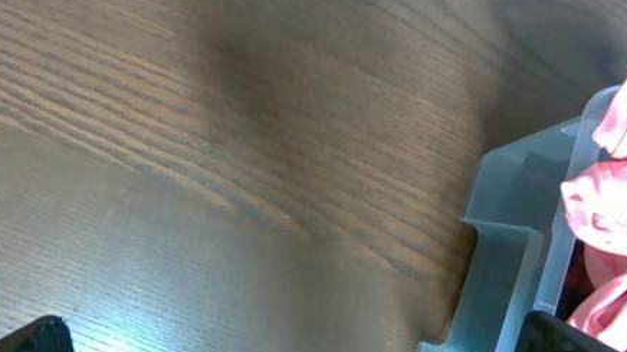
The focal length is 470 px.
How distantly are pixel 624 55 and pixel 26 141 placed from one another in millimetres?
523

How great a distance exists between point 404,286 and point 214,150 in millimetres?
186

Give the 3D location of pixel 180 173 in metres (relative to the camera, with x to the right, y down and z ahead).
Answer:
(-0.100, -0.002, 0.343)

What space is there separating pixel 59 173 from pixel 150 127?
0.072 metres

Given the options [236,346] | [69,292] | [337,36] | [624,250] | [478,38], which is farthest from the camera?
[478,38]

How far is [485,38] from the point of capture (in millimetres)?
419

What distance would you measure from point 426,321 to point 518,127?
0.186 m

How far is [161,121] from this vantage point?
1.125ft

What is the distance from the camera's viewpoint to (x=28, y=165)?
12.46 inches

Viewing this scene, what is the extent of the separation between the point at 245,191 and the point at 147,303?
0.108 meters

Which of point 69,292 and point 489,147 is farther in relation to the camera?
point 489,147

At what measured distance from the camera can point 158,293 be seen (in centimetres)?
33.3

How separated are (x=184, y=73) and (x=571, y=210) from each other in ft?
0.895

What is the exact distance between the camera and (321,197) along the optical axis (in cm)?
37.0

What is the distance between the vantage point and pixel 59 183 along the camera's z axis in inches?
12.64

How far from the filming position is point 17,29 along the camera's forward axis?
0.321 m

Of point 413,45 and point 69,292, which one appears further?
point 413,45

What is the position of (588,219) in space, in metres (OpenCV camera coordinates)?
(0.153, 0.024, 0.269)

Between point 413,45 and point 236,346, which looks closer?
point 236,346

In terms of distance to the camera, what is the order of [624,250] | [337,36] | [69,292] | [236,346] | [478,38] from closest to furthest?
[624,250] < [69,292] < [236,346] < [337,36] < [478,38]

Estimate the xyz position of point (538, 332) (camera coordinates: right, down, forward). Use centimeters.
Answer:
(4.0, 2.8, 8.6)

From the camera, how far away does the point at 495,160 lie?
395 mm

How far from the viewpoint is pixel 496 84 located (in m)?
0.418
